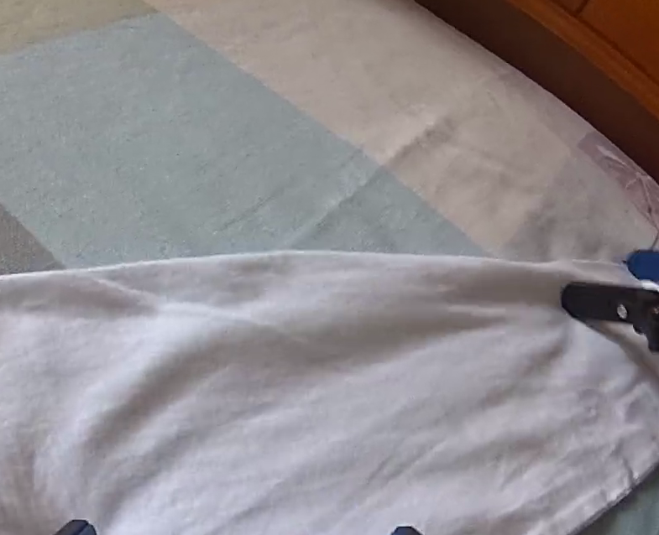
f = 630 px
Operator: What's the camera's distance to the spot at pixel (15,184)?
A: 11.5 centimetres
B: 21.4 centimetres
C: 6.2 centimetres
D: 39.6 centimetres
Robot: B
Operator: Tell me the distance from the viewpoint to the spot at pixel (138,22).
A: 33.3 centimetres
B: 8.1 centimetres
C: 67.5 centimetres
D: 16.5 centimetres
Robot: A
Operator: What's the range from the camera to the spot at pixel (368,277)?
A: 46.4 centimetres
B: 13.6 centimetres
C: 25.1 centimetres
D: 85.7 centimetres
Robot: C
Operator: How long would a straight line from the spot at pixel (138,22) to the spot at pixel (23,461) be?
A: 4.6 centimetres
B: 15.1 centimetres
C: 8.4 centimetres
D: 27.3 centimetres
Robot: D
